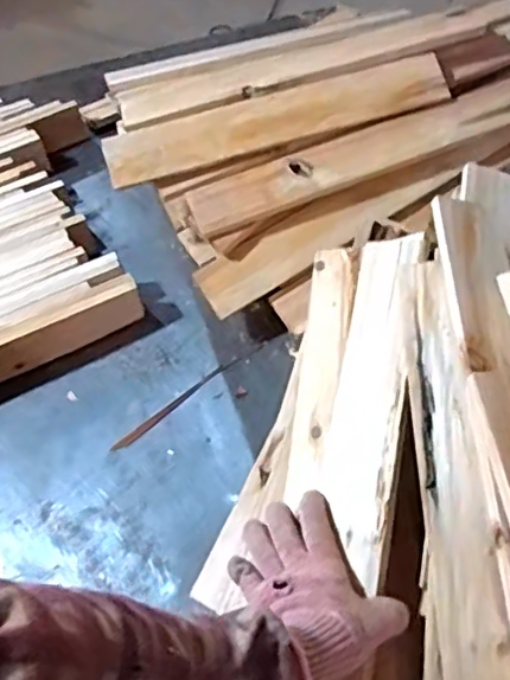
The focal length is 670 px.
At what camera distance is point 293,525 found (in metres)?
0.61

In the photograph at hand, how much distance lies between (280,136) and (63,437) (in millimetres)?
454

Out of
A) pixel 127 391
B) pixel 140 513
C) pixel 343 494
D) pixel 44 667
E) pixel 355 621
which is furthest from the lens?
pixel 127 391

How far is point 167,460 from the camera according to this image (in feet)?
2.52

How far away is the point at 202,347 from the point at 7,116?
0.53 metres

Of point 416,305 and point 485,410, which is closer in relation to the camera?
point 485,410

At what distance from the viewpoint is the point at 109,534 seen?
0.72 metres

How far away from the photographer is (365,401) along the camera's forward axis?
0.65m

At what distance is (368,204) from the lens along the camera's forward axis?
2.741 ft

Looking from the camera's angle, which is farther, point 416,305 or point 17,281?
point 17,281

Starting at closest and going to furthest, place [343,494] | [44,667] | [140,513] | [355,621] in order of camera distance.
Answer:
[44,667]
[355,621]
[343,494]
[140,513]

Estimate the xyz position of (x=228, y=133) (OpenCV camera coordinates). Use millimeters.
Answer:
(-34, -261, 826)

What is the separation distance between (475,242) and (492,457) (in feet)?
0.69

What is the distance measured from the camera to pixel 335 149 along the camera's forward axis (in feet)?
2.73

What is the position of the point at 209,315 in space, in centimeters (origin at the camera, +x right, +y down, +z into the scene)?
(-5.8, -3.2, 86.2)

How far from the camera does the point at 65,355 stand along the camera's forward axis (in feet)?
2.81

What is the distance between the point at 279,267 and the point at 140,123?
263 millimetres

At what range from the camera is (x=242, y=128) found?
0.83 meters

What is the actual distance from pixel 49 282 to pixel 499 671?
24.98 inches

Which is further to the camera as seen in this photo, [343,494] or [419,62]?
[419,62]

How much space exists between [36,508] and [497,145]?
0.72 metres

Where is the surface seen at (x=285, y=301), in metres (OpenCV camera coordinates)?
(0.037, -0.048, 0.820)

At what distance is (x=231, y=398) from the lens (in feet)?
2.62
